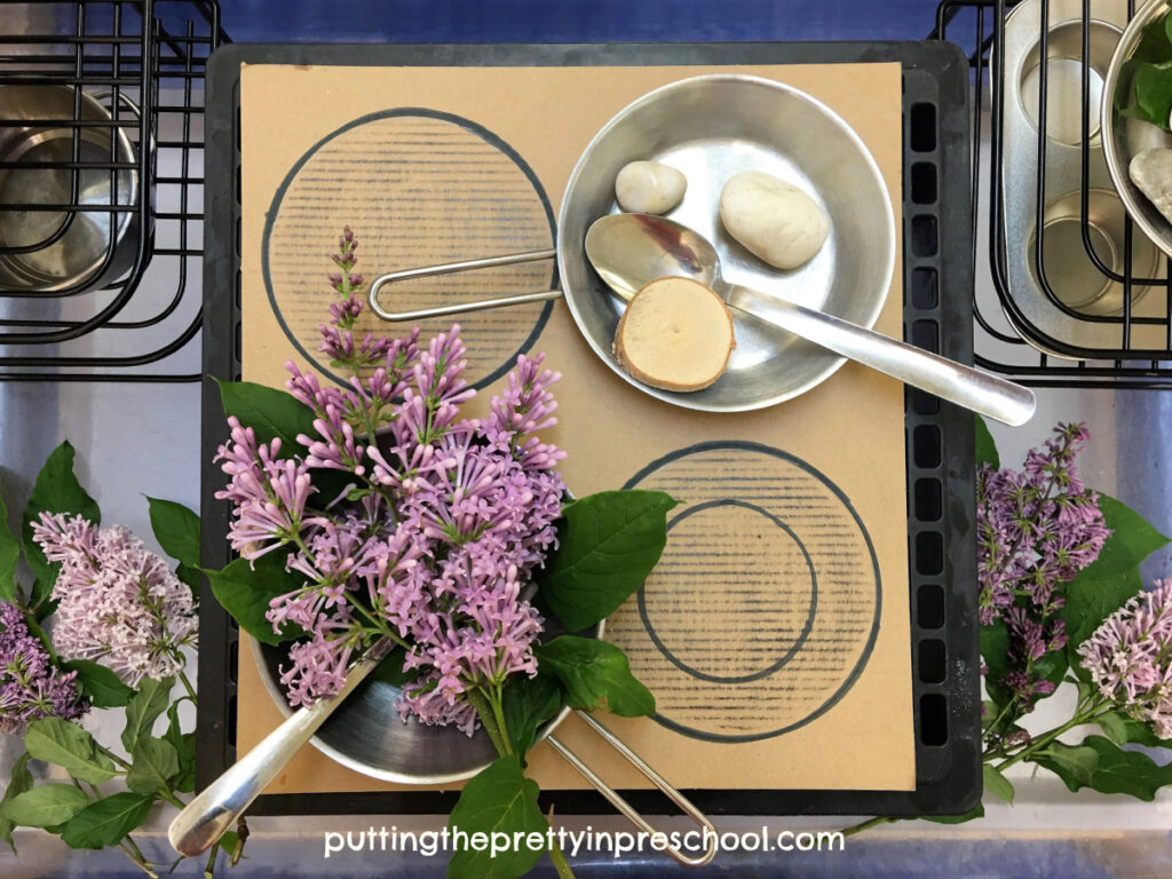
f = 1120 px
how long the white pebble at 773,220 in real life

~0.047 m.

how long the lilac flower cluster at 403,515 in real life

~0.164 m.

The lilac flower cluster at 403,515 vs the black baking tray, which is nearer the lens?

The lilac flower cluster.

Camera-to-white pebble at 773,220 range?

~0.452 m.

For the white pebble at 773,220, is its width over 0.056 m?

No.

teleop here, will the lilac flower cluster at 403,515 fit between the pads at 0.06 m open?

No.

